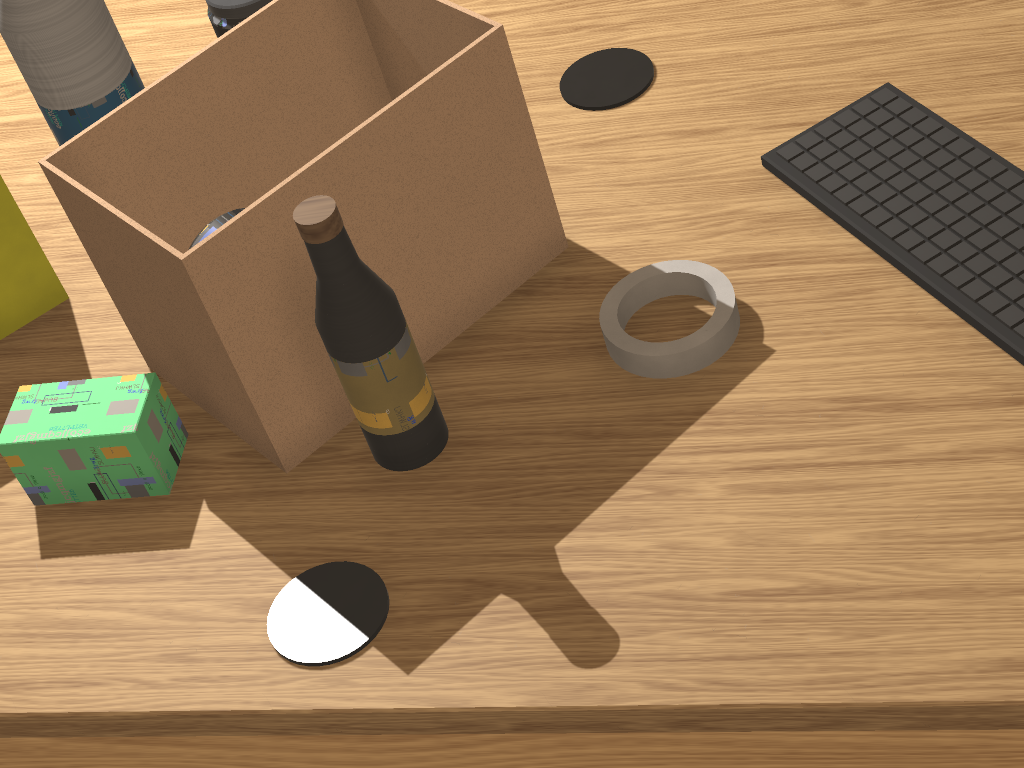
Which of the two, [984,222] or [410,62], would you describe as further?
[410,62]

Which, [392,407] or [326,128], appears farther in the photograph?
[326,128]

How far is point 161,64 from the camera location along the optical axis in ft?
6.092

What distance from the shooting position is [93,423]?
138.6 cm

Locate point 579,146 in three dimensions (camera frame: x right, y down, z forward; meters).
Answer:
(0.058, -0.205, 1.597)

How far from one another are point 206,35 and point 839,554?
3.143 feet

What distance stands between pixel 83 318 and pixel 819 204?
63.3 cm

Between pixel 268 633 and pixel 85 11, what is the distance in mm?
550

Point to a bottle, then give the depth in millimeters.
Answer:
(370, 345), 1285 millimeters

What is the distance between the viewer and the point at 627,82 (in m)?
1.638

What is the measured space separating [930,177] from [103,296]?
0.707 m

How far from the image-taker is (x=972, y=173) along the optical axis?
1.425 m

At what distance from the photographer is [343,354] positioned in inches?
50.88

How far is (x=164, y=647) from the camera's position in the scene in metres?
1.310

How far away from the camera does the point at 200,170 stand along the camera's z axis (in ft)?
4.845

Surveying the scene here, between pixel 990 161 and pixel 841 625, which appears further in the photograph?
pixel 990 161

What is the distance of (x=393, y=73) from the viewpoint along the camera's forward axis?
1542 mm

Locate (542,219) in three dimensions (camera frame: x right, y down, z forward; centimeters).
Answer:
(2.4, -13.1, 147.3)
